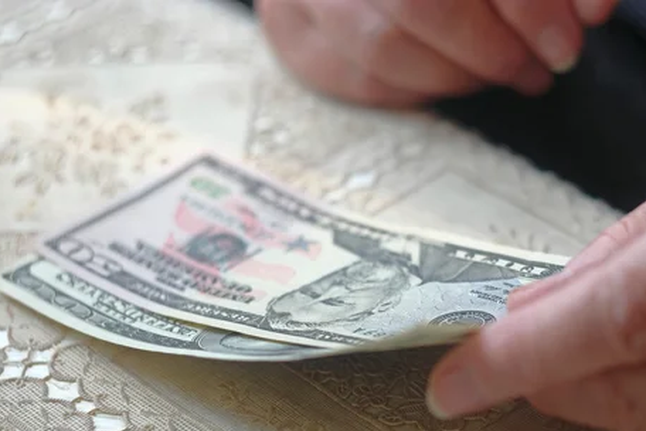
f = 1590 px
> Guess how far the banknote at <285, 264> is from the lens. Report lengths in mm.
370 millimetres
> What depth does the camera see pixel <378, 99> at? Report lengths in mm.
443 millimetres
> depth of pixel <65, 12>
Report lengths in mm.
497 millimetres
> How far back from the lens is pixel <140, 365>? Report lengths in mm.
342 millimetres
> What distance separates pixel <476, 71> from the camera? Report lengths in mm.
419 millimetres
